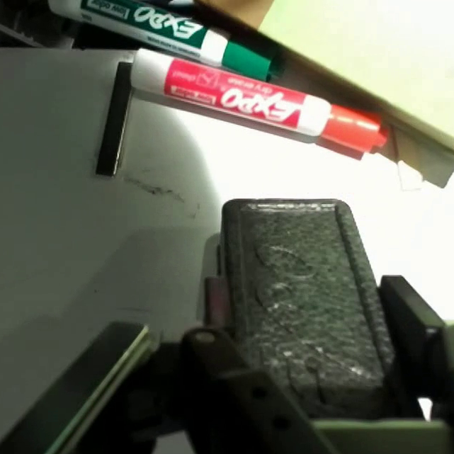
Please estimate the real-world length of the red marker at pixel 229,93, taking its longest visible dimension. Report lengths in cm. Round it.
12 cm
